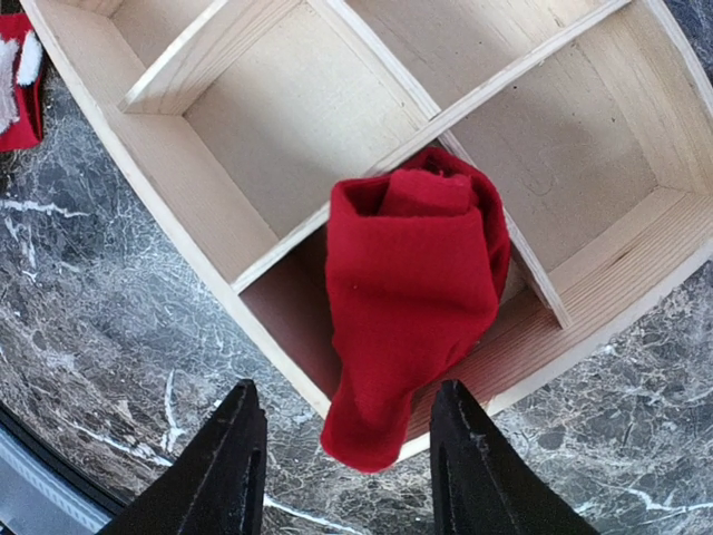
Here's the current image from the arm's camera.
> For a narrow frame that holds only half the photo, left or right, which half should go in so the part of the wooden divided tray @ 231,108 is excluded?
right
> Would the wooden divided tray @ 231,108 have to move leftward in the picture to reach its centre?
no
